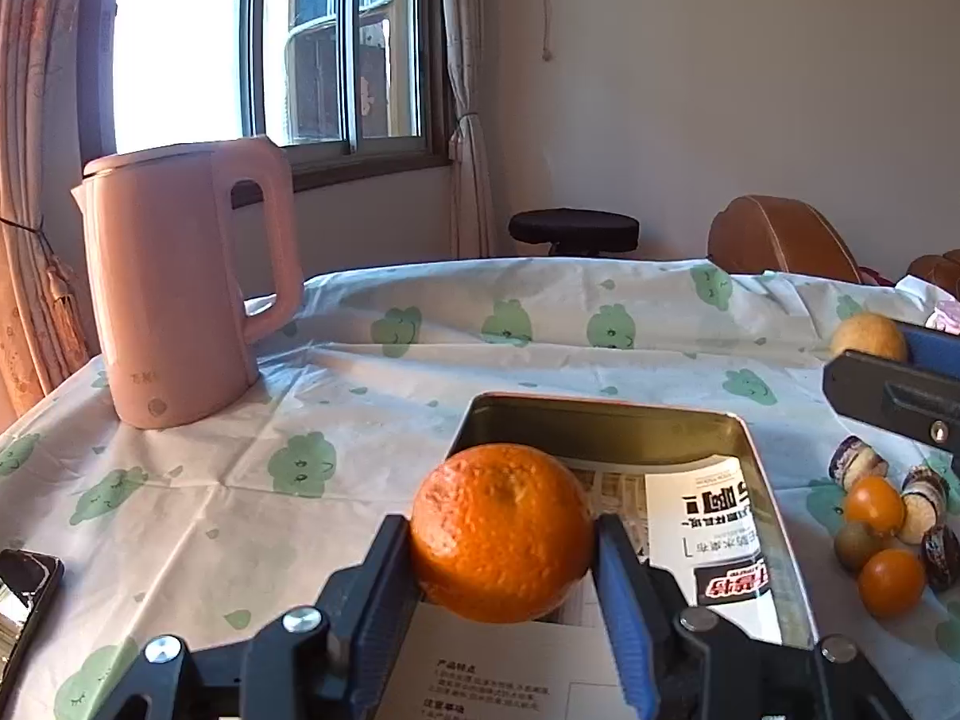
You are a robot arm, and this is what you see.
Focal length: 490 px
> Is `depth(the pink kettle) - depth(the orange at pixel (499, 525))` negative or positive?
positive
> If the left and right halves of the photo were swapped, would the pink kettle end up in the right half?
yes
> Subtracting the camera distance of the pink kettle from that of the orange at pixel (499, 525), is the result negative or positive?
negative
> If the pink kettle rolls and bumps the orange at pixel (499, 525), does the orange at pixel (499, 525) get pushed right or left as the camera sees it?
right
